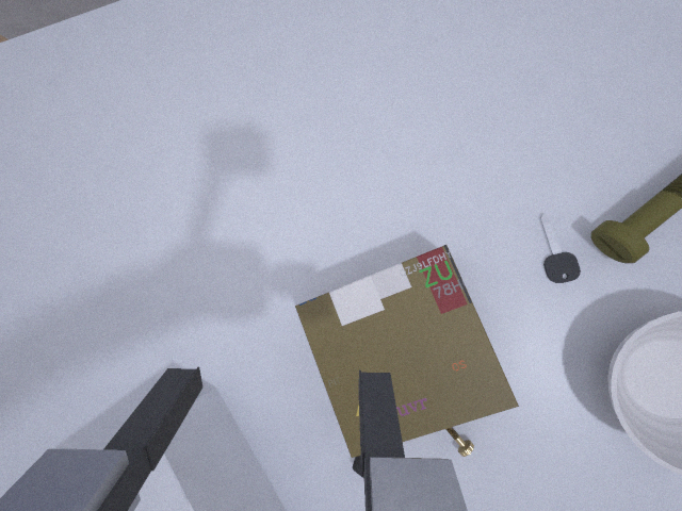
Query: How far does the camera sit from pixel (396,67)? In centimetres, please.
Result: About 26.3 cm.
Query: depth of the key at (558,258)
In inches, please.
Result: About 9.0 in.
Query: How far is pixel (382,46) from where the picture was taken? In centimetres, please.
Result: About 26.7 cm.
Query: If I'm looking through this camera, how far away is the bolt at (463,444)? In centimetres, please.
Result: About 23.0 cm.
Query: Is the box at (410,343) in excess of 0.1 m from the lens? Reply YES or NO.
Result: YES.
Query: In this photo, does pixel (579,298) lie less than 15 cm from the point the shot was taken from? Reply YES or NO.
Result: NO.
